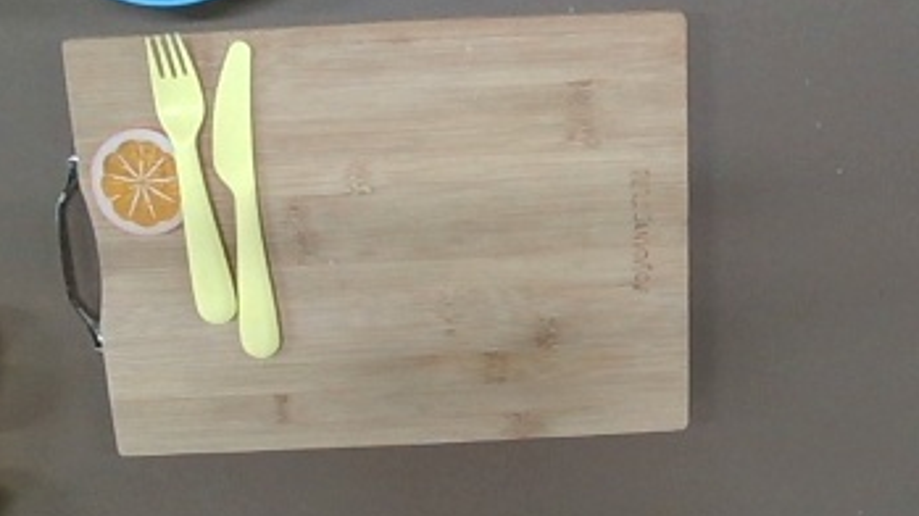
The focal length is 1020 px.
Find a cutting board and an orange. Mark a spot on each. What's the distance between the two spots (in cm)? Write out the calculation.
Cutting board: at (472, 180), depth ≈ 55.2 cm
Orange: at (132, 175), depth ≈ 54.3 cm
Gap in the image plane ≈ 18.1 cm
Depth gap = 55.2 − 54.3 = 0.9 cm
Total distance = √(gap in the image plane² + depth gap²) = √(18.1² + 0.9²) = 18.1 cm
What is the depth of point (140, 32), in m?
0.544
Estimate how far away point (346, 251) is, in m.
0.559
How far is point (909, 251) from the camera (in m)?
0.580
